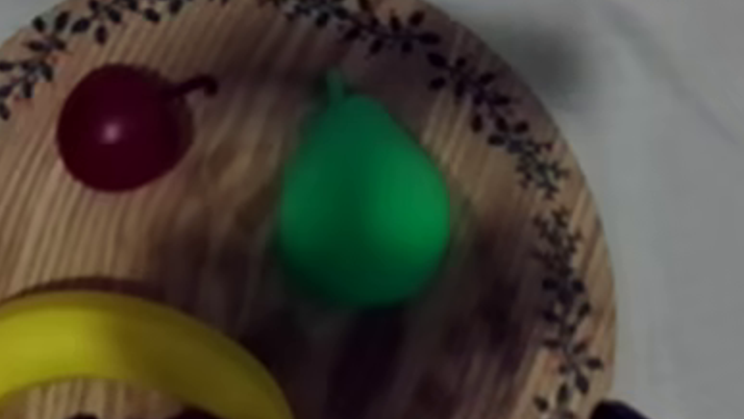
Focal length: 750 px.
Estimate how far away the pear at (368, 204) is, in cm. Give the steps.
Physical size ≈ 6.5 cm
Endpoints: (326, 298), (403, 128)
Size in the image = √((403 − 326)² + (298 − 128)²) = 187 px
Distance = focal length × physical size ÷ size in the image = 750 × 6.5 ÷ 187 = 26.1 cm
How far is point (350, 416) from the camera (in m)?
0.30
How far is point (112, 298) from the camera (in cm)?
26.0
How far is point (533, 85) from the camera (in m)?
0.31
